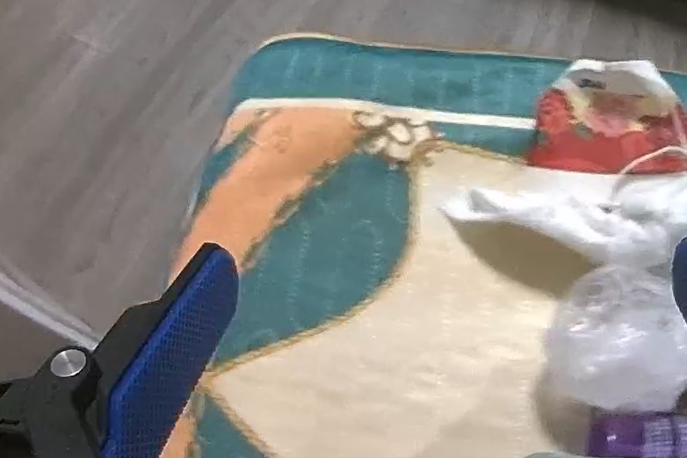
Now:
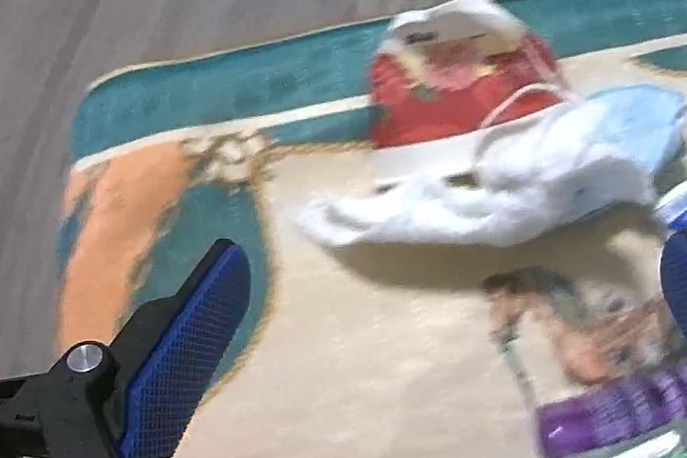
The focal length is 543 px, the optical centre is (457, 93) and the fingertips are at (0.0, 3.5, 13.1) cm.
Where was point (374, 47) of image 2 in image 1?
[548, 81]
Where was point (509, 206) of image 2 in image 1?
[634, 234]
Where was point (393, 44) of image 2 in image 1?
[567, 83]
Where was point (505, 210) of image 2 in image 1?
[630, 236]
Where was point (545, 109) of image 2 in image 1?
[676, 172]
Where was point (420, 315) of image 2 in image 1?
[525, 313]
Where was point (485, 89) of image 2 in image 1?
[633, 141]
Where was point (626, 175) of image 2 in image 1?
out of view
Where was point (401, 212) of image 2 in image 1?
[545, 206]
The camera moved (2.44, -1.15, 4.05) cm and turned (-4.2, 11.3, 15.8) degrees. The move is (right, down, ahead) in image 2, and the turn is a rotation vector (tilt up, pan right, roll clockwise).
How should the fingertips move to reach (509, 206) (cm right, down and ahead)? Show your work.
Match in image 1: (634, 234)
Lens distortion: too large to triangulate
Depth ~ 19.9 cm
Right of the camera = (x - centre x) * depth / focal length = (509 - 457) * 19.9 / 543 = 1.9 cm
Down from the camera = (y - centre y) * depth / focal length = (206 - 93) * 19.9 / 543 = 4.1 cm
From the fingertips = (right, down, depth) - fingertips = (1.9, 4.1, 19.9) - (0.0, 3.5, 13.1) = (1.9, 0.6, 6.8) cm
Between the fingers? no
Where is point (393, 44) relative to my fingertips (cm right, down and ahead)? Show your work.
Match in image 1: (567, 83)
Lens distortion: small
Corrected for the turn = (567, 83) rotated by (4.2, -11.3, -15.8) degrees = (448, 29)
Disparity in x = 448 - 393 = 55 px
Pixels from centre = 448 - 457 = -9 px
Depth = (focal length * move right - pixels from centre * move ahead) / disparity = (543 * 2.44 - (-9) * 4.05) / 55 = (1324.92 - (-36.45)) / 55 = 1361.37 / 55 = 24.8 cm
Right of the camera = (x - centre x) * depth / focal length = (393 - 457) * 24.8 / 543 = -2.9 cm
Down from the camera = (y - centre y) * depth / focal length = (44 - 93) * 24.8 / 543 = -2.2 cm
From the fingertips = (right, down, depth) - fingertips = (-2.9, -2.2, 24.8) - (0.0, 3.5, 13.1) = (-2.9, -5.7, 11.7) cm
Between the fingers? no
